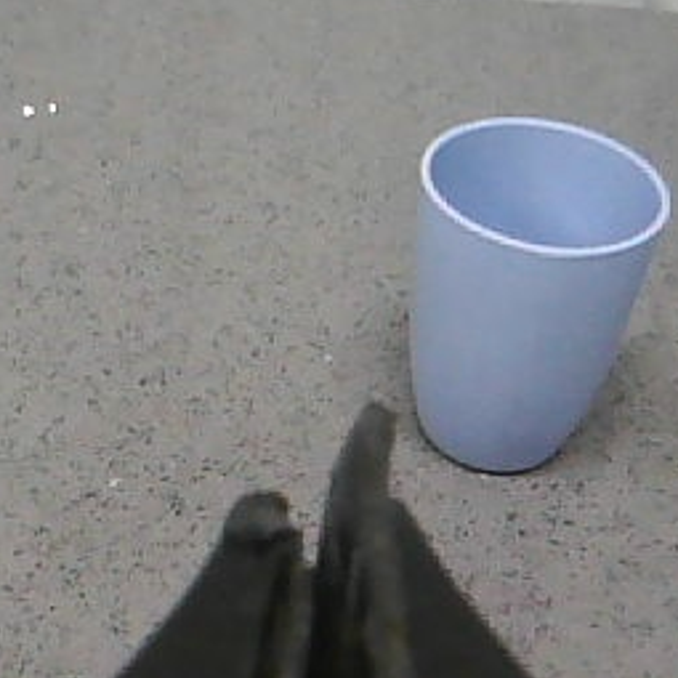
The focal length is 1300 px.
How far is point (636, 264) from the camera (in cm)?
39.4
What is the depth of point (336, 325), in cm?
51.1
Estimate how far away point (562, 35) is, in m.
0.74
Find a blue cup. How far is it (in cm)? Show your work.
Pixel: (541, 211)
Opposite edges: (525, 468), (549, 121)
Size in the image = √((549 − 525)² + (468 − 121)²) = 348 px
True size ≈ 11.9 cm
Depth = focal length × true size / size in the image = 1300 × 11.9 / 348 = 44.5 cm
